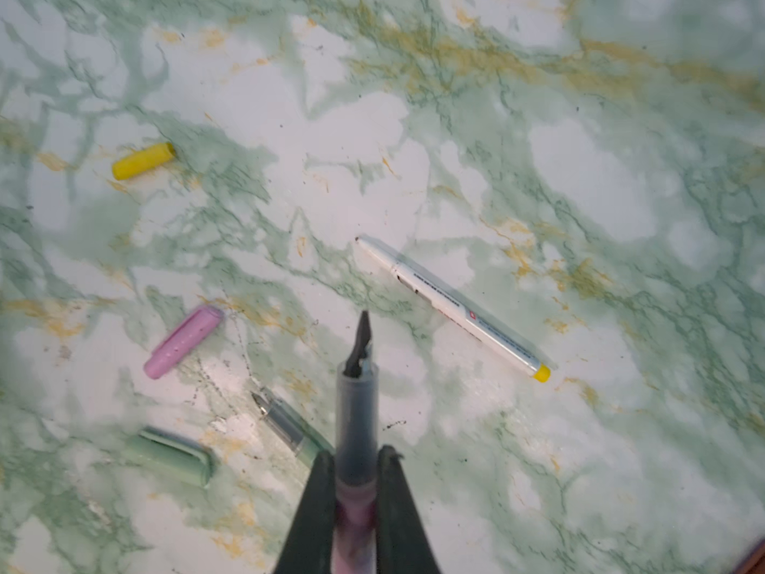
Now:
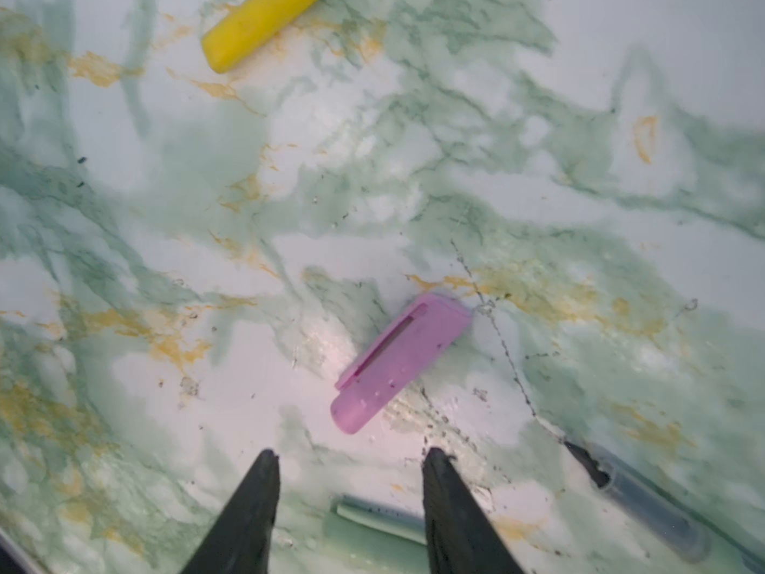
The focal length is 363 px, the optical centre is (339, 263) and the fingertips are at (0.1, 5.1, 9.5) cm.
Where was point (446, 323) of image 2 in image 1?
[208, 321]
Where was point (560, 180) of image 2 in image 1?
[268, 258]
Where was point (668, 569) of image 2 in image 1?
[299, 462]
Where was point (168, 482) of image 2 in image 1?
[34, 420]
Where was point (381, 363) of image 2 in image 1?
[174, 341]
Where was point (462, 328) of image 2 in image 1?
[217, 324]
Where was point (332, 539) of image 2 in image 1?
[135, 456]
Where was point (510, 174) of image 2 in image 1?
[248, 252]
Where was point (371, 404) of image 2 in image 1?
[164, 361]
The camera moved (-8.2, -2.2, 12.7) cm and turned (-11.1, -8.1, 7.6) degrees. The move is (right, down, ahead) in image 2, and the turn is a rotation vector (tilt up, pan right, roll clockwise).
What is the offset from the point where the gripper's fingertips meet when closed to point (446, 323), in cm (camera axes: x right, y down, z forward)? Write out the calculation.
In image 1: (208, 321)
Lens distortion: small
Without the rotation = (208, 321) rotated by (11.1, 8.1, -7.6) degrees = (269, 262)
Parallax in x = 269 - 446 = -177 px
Pixels from centre = 269 - 339 = -70 px
Depth = (focal length * move right - pixels from centre * move ahead) / parallax = (363 * (-8.2) - (-70) * 12.7) / (-177) = (-2976.6 - (-889)) / (-177) = -2087.6 / (-177) = 11.8 cm
Right of the camera: about 3.5 cm
Down from the camera: about 1.8 cm
From the fingertips = (right, down, depth) - fingertips = (3.5, 1.8, 11.8) - (0.1, 5.1, 9.5) = (3.4, -3.3, 2.3) cm
Is that point where the fingertips would close? no
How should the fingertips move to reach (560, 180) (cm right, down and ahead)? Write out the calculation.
In image 1: (268, 258)
Lens distortion: small
Without the rotation = (268, 258) rotated by (11.1, 8.1, -7.6) degrees = (315, 194)
Parallax in x = 315 - 560 = -245 px
Pixels from centre = 315 - 339 = -24 px
Depth = (focal length * move right - pixels from centre * move ahead) / parallax = (363 * (-8.2) - (-24) * 12.7) / (-245) = (-2976.6 - (-304.8)) / (-245) = -2671.8 / (-245) = 10.9 cm
Right of the camera: about 6.6 cm
Down from the camera: about -2.3 cm
From the fingertips = (right, down, depth) - fingertips = (6.6, -2.3, 10.9) - (0.1, 5.1, 9.5) = (6.5, -7.4, 1.4) cm
Is that point where the fingertips would close? no
